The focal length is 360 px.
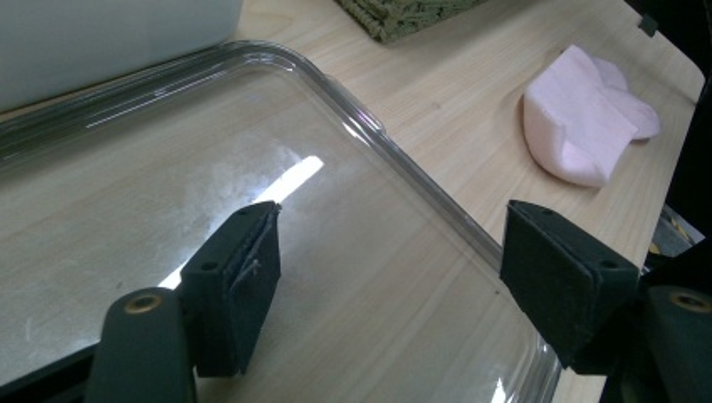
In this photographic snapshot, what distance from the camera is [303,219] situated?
0.143m

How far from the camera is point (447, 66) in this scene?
0.230 m

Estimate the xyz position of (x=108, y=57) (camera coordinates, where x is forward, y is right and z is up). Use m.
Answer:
(0.128, -0.088, 0.051)

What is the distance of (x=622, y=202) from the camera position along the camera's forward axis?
0.763 ft

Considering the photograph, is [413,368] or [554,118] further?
[554,118]

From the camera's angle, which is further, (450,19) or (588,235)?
(450,19)

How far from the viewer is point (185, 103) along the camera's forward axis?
0.483 feet

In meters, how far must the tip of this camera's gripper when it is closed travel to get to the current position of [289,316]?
0.048

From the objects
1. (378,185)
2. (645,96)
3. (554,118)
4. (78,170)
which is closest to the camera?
(78,170)

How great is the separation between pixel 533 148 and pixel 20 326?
9.34 inches

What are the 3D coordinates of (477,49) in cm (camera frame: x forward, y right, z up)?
(25.2, 8.5, 10.5)

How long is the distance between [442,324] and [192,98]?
0.450 feet

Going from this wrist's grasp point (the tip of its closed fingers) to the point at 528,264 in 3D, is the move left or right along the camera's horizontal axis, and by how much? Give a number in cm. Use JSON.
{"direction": "right", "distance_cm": 3.1}

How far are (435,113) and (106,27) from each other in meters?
0.154

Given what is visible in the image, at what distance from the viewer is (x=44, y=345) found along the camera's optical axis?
98mm

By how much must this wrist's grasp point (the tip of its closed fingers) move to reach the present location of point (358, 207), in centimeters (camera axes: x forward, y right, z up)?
(4.3, -0.9, 0.4)

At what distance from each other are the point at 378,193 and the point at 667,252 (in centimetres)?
161.3

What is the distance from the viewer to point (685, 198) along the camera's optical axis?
4.093ft

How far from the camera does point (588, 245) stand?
0.075m

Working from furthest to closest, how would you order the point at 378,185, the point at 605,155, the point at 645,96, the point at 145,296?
1. the point at 645,96
2. the point at 605,155
3. the point at 378,185
4. the point at 145,296

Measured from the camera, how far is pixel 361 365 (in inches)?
4.95

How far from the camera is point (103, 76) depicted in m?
0.133

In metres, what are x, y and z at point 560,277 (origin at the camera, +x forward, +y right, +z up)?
(0.076, 0.043, -0.016)

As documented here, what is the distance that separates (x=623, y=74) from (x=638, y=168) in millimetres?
120

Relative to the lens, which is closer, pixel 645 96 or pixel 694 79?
pixel 645 96

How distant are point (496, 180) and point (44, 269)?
0.194m

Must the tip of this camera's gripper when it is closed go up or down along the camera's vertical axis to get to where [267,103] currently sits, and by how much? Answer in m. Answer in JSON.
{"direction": "up", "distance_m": 0.050}
